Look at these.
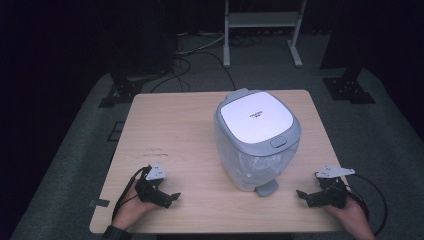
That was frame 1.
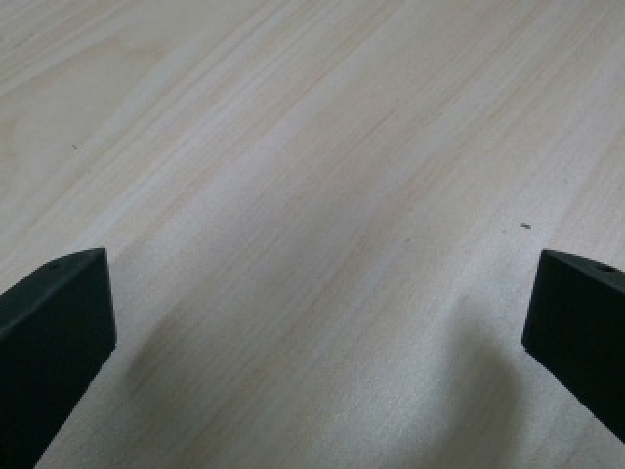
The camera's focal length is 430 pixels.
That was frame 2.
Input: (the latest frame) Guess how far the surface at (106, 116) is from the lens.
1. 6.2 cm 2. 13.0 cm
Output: 2.
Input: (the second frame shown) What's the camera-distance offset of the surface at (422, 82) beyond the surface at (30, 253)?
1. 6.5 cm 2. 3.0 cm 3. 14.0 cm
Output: 2.
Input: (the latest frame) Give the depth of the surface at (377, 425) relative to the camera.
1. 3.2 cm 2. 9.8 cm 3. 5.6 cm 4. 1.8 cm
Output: 2.
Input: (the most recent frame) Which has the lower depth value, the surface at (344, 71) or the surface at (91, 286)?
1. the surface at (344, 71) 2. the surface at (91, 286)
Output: 2.
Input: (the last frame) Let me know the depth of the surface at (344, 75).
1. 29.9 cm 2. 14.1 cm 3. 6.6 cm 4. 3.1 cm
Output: 2.
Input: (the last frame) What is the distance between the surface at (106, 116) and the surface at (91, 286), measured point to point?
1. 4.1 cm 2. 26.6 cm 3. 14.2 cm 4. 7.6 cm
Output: 4.
